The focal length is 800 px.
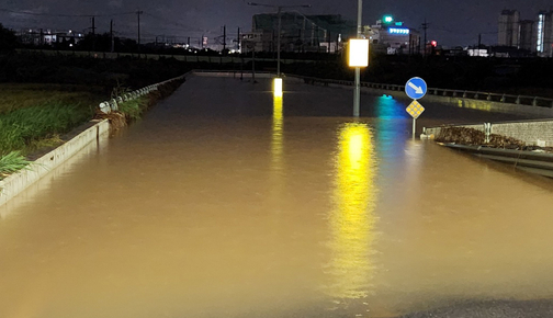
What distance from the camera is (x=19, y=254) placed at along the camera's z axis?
8.38 m

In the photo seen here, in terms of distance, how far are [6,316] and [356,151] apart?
1290 centimetres

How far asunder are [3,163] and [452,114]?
2552 cm

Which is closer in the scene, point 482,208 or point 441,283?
point 441,283

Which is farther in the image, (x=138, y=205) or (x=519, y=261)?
(x=138, y=205)

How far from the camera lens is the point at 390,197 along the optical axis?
1203cm

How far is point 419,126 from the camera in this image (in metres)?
26.8

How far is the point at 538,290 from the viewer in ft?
22.9

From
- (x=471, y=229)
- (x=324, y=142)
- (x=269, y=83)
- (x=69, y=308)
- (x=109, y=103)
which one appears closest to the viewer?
(x=69, y=308)

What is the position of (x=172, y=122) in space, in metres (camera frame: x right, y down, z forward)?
(-3.50, -1.25, 27.12)

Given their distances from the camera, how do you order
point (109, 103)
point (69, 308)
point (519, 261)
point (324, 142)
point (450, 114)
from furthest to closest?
1. point (450, 114)
2. point (109, 103)
3. point (324, 142)
4. point (519, 261)
5. point (69, 308)

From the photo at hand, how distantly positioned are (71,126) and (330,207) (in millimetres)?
11787

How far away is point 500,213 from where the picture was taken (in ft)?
35.4

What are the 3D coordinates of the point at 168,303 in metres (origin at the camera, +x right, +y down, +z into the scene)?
(-0.88, 1.18, 6.59)

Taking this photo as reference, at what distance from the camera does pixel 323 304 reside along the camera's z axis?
658 centimetres

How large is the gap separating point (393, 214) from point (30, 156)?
6973mm

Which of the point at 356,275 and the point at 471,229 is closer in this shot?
the point at 356,275

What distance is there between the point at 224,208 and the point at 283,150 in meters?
7.57

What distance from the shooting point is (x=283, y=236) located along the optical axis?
9291mm

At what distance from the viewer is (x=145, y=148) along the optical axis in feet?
61.2

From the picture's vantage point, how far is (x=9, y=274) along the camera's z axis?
7.57m

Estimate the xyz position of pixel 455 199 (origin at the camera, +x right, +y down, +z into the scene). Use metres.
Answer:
(2.72, 0.61, 11.97)

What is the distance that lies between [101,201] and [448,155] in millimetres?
9020
